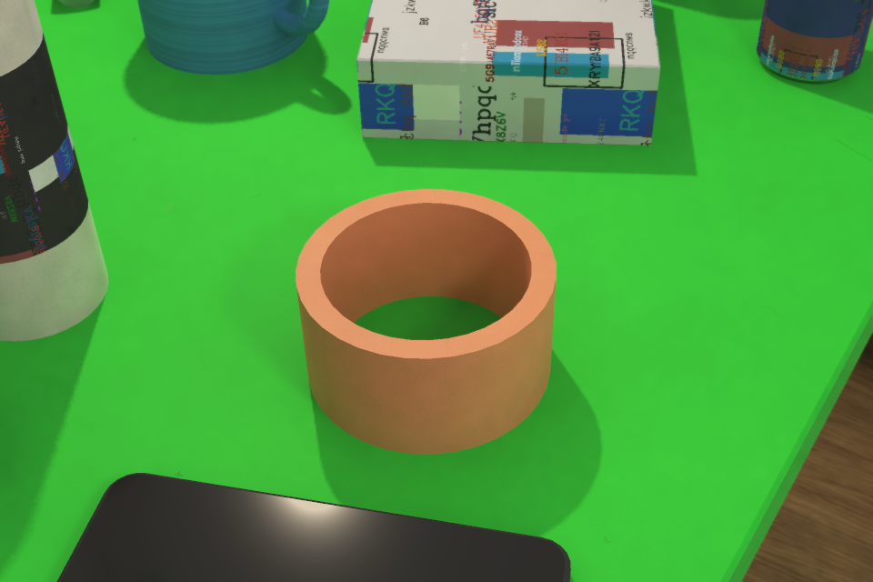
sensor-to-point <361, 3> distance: 67.3 cm.
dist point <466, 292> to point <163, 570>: 16.8 cm.
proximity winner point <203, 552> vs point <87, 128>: Point <203, 552>.
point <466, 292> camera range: 47.8 cm.
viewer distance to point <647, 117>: 55.0 cm.
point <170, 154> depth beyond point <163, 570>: 18.8 cm.
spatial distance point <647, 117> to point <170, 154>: 22.7 cm.
